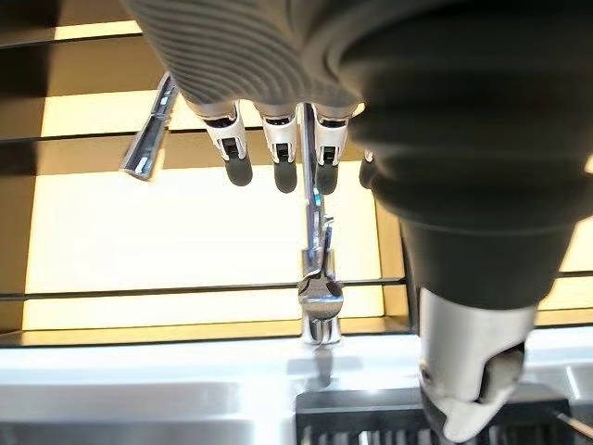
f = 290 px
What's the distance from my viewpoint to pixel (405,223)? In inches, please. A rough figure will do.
3 in
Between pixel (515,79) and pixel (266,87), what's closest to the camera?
pixel (515,79)
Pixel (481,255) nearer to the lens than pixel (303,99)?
yes
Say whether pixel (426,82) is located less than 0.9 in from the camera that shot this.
no
